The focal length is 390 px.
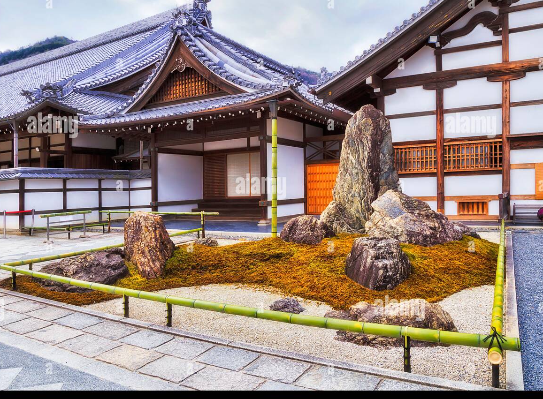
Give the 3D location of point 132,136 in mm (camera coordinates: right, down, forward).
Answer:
(-6522, -2949, 18024)

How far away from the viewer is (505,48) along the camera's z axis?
37.4 feet

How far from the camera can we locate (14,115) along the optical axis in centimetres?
1552

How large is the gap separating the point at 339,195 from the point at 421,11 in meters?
6.45

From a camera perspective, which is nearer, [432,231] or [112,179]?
[432,231]

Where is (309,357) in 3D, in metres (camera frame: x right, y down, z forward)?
(0.34, 1.42, 3.43)

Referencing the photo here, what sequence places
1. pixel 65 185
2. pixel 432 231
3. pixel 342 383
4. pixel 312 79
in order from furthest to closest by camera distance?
pixel 312 79 → pixel 65 185 → pixel 432 231 → pixel 342 383

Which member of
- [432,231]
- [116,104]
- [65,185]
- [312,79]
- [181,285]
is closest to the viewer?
[181,285]

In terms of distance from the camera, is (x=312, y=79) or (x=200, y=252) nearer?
(x=200, y=252)

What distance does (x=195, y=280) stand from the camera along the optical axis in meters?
6.63

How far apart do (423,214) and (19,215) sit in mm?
13685

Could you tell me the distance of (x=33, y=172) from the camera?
1409cm

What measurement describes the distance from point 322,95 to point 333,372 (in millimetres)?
11203

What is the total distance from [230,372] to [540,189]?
37.5 ft

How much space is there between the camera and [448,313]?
4.33m

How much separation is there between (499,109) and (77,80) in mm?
19230

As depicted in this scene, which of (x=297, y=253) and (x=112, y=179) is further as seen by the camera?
(x=112, y=179)

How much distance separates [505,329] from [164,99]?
1577 centimetres

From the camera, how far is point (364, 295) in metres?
5.29

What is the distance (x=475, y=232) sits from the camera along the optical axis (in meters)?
8.68

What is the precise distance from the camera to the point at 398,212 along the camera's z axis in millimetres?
7709

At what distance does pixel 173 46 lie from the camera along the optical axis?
1592cm

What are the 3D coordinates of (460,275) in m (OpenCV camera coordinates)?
(2.97, 1.21, 6.14)
